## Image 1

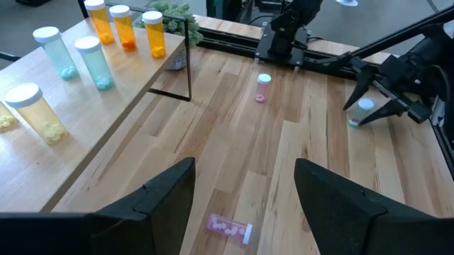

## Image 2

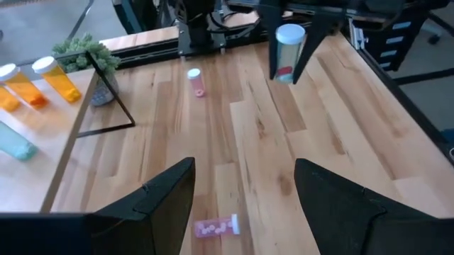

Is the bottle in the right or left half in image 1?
left
